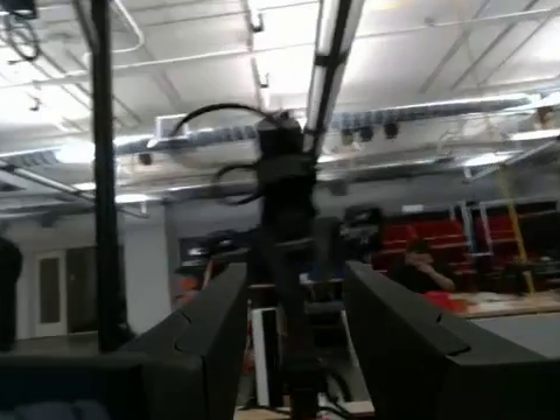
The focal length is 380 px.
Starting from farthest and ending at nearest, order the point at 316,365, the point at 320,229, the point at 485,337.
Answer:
1. the point at 316,365
2. the point at 320,229
3. the point at 485,337

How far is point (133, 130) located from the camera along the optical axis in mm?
3925

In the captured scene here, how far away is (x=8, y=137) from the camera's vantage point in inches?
148.03

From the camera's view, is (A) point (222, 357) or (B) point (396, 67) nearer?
(A) point (222, 357)

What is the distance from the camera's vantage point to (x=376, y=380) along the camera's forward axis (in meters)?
0.084

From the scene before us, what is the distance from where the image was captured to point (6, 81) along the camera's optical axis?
9.824ft

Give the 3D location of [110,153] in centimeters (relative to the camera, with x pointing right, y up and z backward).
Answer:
(-34.1, 11.3, -73.4)

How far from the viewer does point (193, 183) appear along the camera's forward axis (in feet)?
14.999

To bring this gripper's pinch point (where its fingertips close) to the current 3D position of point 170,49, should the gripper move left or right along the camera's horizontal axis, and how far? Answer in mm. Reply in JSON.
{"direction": "left", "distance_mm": 878}

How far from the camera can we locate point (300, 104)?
3828 millimetres

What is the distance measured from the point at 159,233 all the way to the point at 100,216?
4.021 meters

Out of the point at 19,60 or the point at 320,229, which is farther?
the point at 19,60

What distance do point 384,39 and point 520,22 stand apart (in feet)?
3.527

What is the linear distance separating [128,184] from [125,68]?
1.818 m

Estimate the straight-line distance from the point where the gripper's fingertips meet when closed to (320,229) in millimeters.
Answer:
271

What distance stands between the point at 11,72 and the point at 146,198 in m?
2.006

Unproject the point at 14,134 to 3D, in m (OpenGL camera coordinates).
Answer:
(-2.764, 0.783, -3.730)

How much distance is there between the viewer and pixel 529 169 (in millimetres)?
4381

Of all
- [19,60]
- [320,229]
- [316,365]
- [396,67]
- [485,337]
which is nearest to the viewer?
[485,337]

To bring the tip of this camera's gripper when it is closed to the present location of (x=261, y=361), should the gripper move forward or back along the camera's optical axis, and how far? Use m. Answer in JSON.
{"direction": "forward", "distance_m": 2.247}

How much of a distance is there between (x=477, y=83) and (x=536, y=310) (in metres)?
2.531

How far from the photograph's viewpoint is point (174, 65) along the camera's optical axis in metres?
3.112

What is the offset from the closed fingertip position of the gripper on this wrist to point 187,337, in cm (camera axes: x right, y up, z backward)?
(-2.0, -0.2, 4.8)

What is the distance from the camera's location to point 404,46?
3.168 meters

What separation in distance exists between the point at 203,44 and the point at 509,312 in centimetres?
275.1

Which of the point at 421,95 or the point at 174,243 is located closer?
the point at 421,95

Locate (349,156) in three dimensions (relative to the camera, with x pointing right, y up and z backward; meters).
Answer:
(0.806, 0.624, -4.487)
